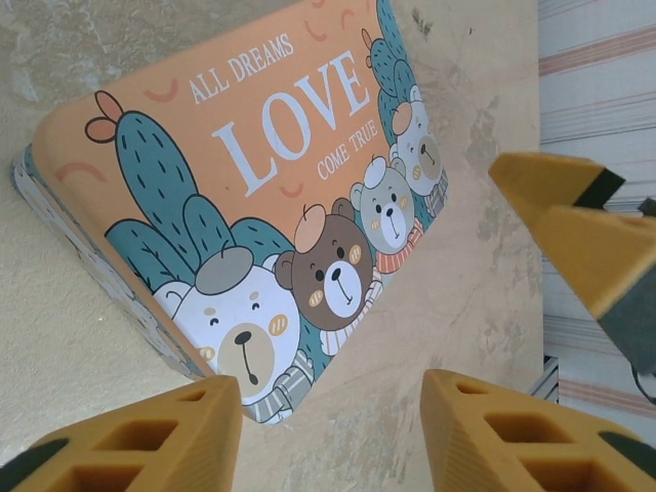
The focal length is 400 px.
How far does the spot at (275,420) lie from the point of view of this shot in centimeters? Digits only.
14.8
What distance is the spot at (393,304) from the camera at in centimeters? Digits only.
32.8
I want to know how far the spot at (457,74) is from the camera. Use centimeters. Digits only.
39.9
From the camera's point of view, is the spot at (238,56) or the spot at (472,394) farther away?
spot at (238,56)
Say how far the spot at (490,199) is from the spot at (393,304). Use centimeters. Digits only.
21.5
distance from the spot at (457,74) to the spot at (472,394) in centimeters? Digits only.
39.2
depth of the spot at (490,199)
Use centimeters. Digits only.
46.0
What's the distance to the spot at (602,433) from the camera position in centimeters? Digits only.
6.2
